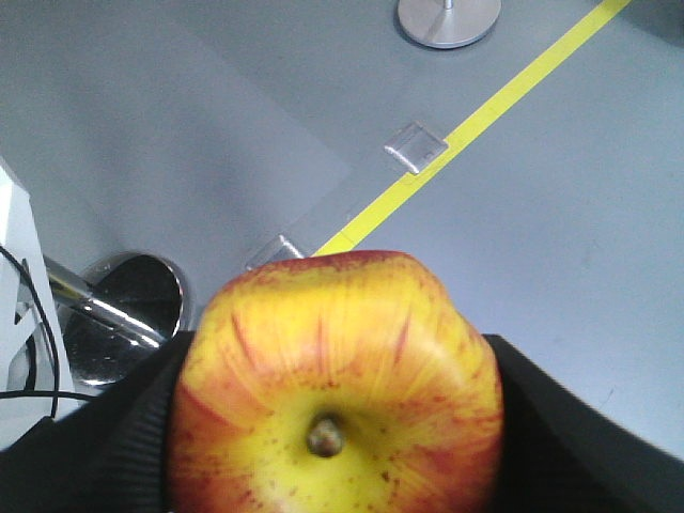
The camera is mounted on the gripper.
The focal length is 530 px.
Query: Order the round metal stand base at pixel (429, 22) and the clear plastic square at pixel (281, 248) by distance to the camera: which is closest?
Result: The clear plastic square.
